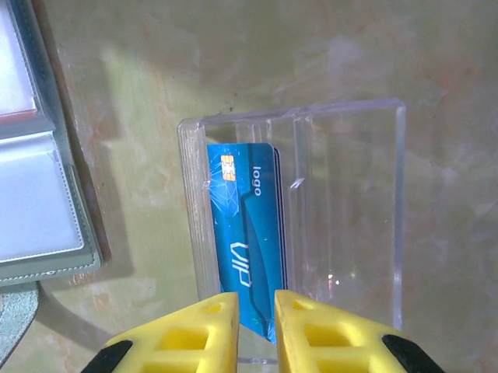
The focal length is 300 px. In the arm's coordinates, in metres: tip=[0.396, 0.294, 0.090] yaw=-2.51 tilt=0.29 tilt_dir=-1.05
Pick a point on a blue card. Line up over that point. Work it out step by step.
Blue card: at (244, 232)
Spot straight below the gripper: (253, 262)
Offset right in the picture ≈ -0.003 m
Offset up in the picture ≈ 0.012 m
Picture right, in the arm's axes = (cos(yaw), sin(yaw)) = (cos(-2.51), sin(-2.51)) = (-0.807, -0.590)
Picture up, in the arm's axes = (-sin(yaw), cos(yaw)) = (0.590, -0.807)
Move = offset right * picture right + offset up * picture up = -0.003 * (-0.807, -0.590) + 0.012 * (0.590, -0.807) = (0.010, -0.008) m
Target = tip + move = (0.396, 0.294) + (0.010, -0.008) = (0.406, 0.286) m
Distance to move = sqrt(0.010^2 + (-0.008)^2) = 0.013 m
Lined up before moving (within 0.02 m)? 0.013 < 0.02, so yes
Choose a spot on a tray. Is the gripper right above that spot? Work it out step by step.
Tray: at (351, 217)
Spot straight below the gripper: (253, 262)
Offset right in the picture ≈ 0.055 m
Offset up in the picture ≈ 0.008 m
Picture right, in the arm's axes = (cos(yaw), sin(yaw)) = (cos(-2.51), sin(-2.51)) = (-0.807, -0.590)
Picture up, in the arm's axes = (-sin(yaw), cos(yaw)) = (0.590, -0.807)
Move = offset right * picture right + offset up * picture up = 0.055 * (-0.807, -0.590) + 0.008 * (0.590, -0.807) = (-0.040, -0.039) m
Target = tip + move = (0.396, 0.294) + (-0.040, -0.039) = (0.356, 0.255) m
Distance to move = sqrt((-0.040)^2 + (-0.039)^2) = 0.056 m
Lined up (within 0.02 m)? 0.056 >= 0.02, so no
